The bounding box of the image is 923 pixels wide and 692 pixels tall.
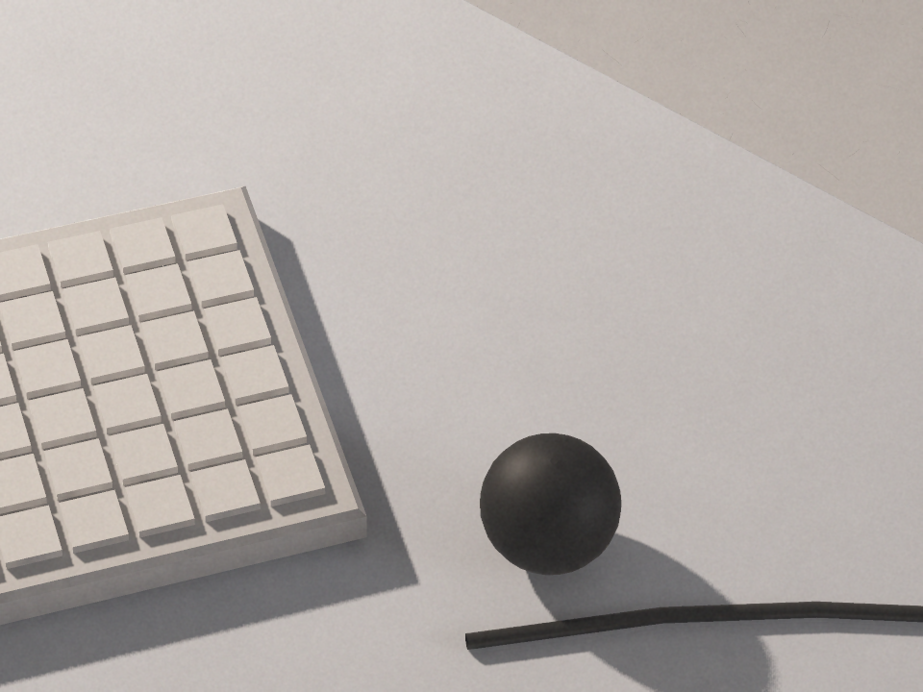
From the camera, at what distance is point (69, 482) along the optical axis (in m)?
0.97

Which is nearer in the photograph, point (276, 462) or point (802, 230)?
point (276, 462)

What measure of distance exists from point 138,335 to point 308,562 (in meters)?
0.09

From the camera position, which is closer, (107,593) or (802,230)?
(107,593)

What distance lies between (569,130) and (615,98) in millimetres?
20

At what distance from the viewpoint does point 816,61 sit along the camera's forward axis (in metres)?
2.26

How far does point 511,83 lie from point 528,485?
7.53 inches

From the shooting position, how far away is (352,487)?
38.57 inches

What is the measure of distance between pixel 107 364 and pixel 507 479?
0.13 m

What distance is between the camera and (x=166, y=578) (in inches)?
38.11

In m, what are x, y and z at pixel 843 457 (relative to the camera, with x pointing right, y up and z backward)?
(0.112, -0.032, -1.008)

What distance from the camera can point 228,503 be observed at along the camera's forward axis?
38.22 inches

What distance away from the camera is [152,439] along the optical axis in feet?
3.23

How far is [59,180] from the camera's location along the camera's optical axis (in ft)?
3.50

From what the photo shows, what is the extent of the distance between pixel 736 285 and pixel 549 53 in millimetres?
111

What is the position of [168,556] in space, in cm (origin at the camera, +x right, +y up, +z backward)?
(-8.2, -5.9, -96.3)

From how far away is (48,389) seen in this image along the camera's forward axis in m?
1.00

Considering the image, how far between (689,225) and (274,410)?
15.3cm

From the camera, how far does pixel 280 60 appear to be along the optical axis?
1103mm

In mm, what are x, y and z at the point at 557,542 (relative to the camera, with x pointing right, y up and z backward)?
(26, -54, -952)
